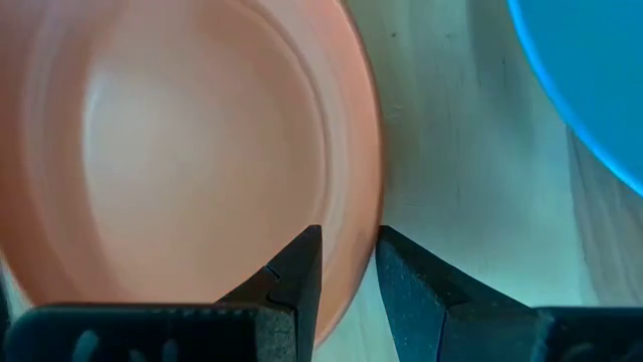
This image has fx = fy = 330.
Prompt: Swinging the camera to the left, is the blue plate at [579, 34] lost from view later or earlier than the middle of the current shot?
Response: earlier

Prompt: Say someone nudges the beige plate at [191, 145] straight away from the middle of the picture. Would it slide left or right?
Response: left

